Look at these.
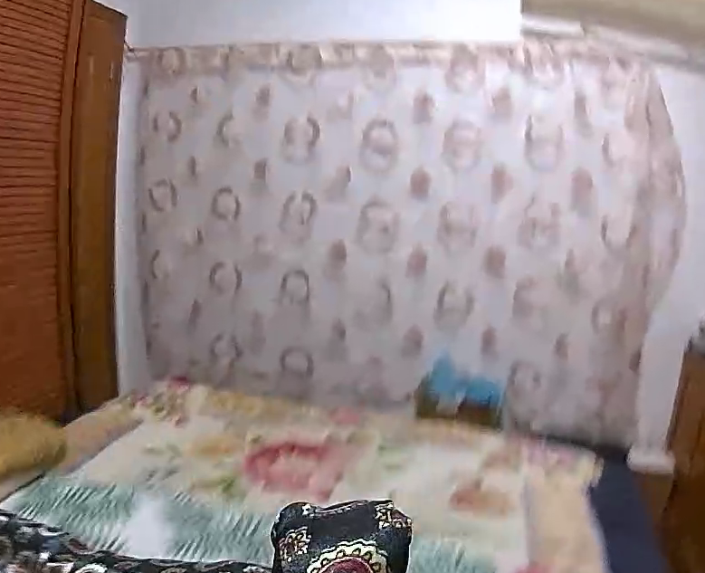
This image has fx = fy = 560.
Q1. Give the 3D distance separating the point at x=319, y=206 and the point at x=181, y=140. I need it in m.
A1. 0.70 meters.

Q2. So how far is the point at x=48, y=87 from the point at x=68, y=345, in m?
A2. 0.74 meters.

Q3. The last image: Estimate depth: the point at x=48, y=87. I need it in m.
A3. 1.29 meters.

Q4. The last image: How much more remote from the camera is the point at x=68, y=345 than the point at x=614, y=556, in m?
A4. 0.53 meters.

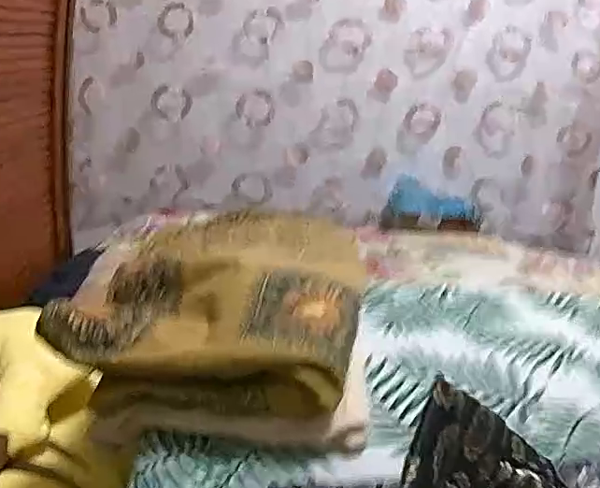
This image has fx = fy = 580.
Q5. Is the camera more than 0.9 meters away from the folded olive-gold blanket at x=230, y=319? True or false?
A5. False.

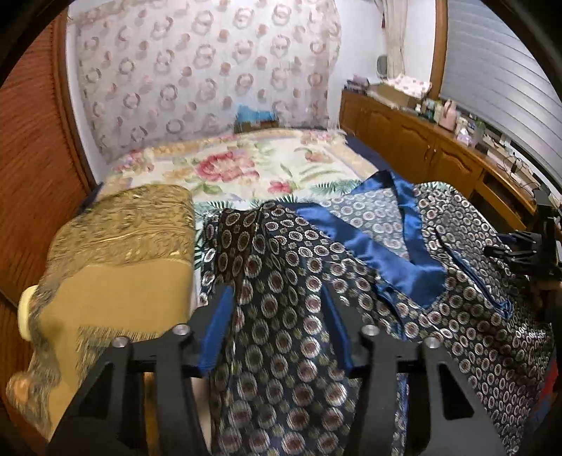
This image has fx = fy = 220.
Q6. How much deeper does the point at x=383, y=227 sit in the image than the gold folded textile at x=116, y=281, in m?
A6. 0.12 meters.

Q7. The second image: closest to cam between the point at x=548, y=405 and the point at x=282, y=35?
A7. The point at x=548, y=405.

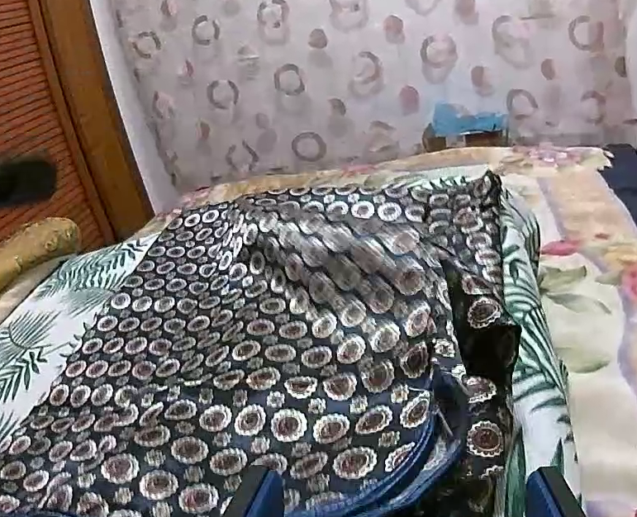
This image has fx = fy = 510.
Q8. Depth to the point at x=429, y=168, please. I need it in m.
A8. 1.43 meters.

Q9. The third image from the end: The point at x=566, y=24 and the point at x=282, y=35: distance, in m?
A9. 1.09 meters.

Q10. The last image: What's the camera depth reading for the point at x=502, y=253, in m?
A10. 0.30 meters.

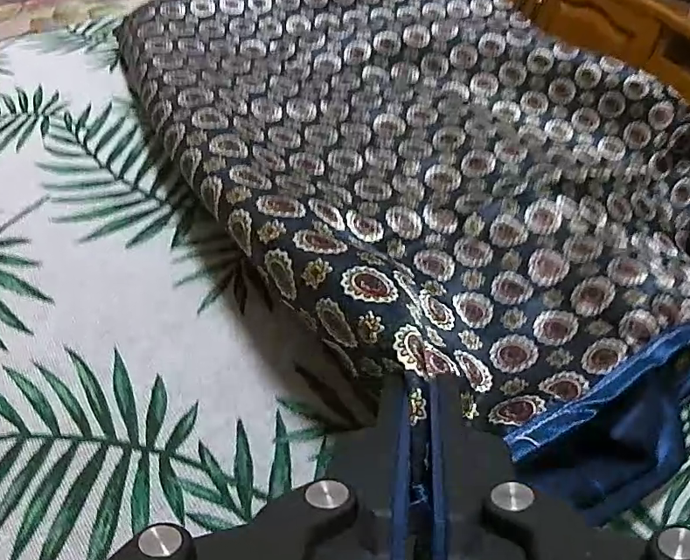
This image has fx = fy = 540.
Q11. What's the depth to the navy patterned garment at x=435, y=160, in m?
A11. 0.24 meters.

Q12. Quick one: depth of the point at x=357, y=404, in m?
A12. 0.17 meters.

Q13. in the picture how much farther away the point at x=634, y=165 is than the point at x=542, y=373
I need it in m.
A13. 0.10 meters.

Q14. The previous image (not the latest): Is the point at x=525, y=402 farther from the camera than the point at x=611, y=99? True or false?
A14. False.

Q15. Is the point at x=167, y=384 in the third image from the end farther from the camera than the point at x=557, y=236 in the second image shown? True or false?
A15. False.

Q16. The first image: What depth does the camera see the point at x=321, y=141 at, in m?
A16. 2.25 meters.

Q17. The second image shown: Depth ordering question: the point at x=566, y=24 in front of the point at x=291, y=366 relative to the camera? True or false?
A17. False.

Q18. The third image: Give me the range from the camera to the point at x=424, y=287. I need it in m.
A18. 0.18 meters.

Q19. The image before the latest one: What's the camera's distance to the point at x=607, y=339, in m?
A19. 0.60 meters.

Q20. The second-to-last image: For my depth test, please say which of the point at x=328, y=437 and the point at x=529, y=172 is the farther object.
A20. The point at x=529, y=172.

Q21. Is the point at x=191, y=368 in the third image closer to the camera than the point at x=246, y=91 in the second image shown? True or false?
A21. True.

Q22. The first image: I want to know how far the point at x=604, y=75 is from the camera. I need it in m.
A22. 1.97 meters.

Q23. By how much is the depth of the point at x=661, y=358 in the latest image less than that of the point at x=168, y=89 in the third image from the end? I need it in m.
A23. 1.12 meters.

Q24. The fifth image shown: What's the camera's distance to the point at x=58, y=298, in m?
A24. 0.17 meters.

